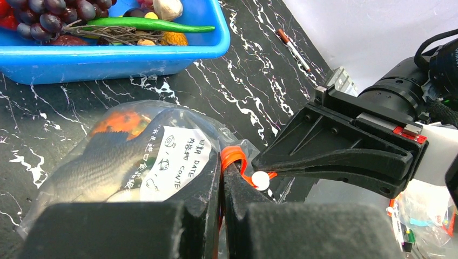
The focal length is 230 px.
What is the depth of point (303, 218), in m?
0.033
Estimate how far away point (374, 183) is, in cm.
19.5
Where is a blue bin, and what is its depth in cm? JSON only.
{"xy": [88, 59], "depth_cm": 24.0}
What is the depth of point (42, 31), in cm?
27.1
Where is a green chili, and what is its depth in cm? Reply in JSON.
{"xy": [150, 24], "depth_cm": 32.6}
